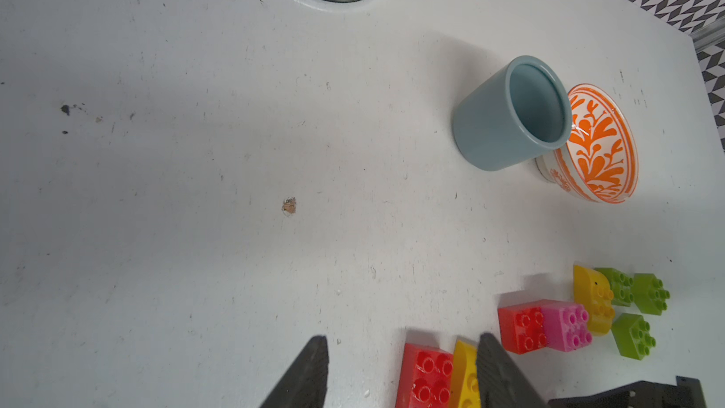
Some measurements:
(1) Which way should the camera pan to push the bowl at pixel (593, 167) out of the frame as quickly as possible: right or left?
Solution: left
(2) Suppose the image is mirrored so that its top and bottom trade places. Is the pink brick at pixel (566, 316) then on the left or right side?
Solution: right
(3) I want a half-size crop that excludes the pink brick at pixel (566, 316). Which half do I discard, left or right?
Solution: right
